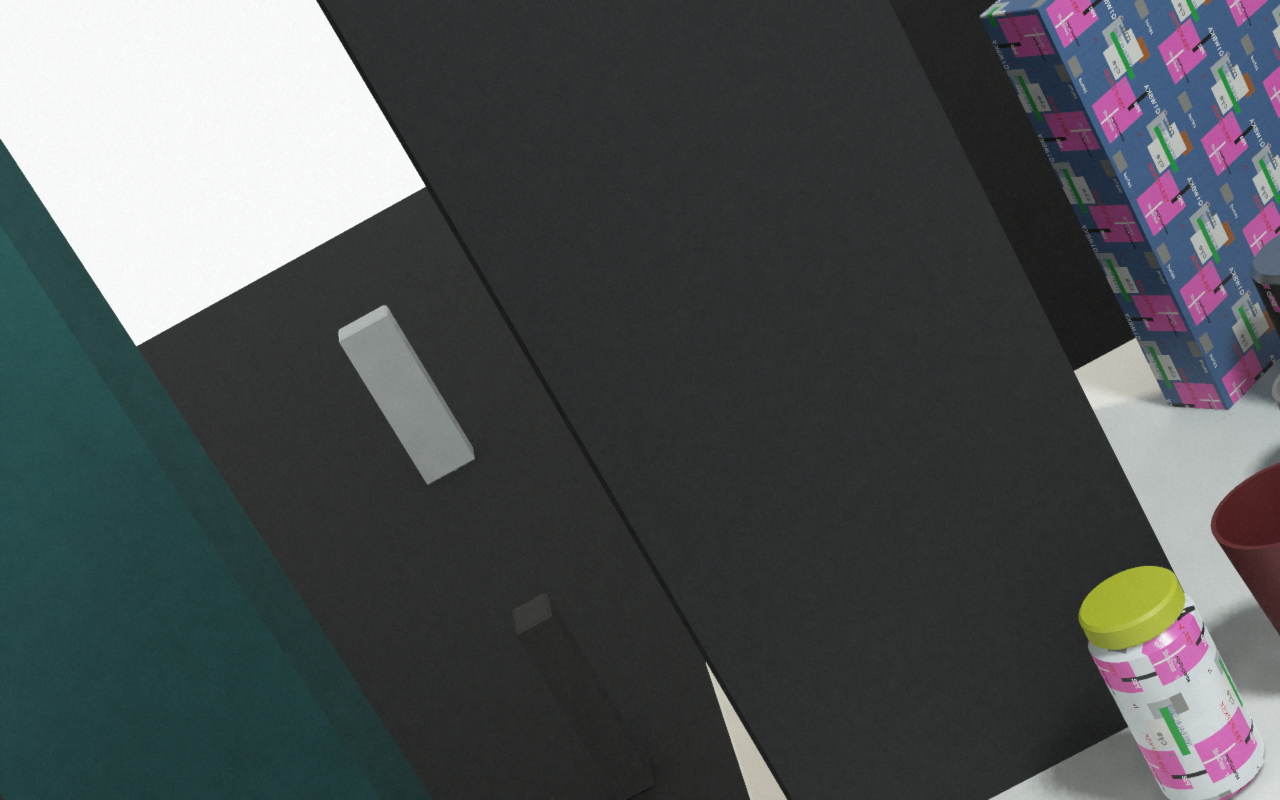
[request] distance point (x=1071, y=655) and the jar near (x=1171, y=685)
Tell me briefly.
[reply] Looks like 12 cm.
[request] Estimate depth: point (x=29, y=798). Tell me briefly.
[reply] Roughly 299 cm from the viewpoint.
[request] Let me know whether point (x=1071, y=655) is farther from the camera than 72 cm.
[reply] yes
